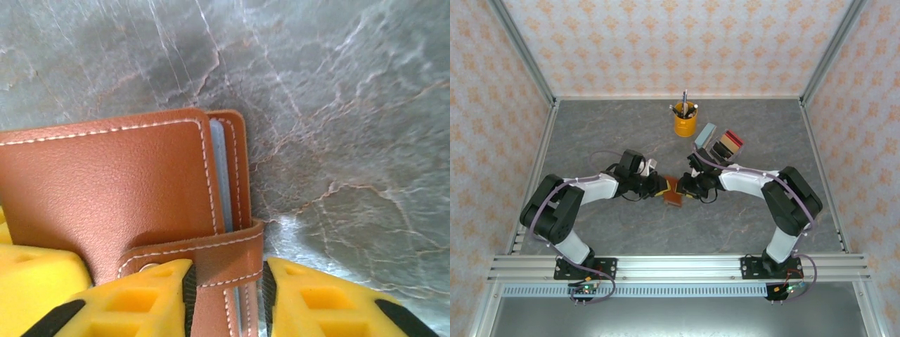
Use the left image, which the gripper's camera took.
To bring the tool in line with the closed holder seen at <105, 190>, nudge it left.
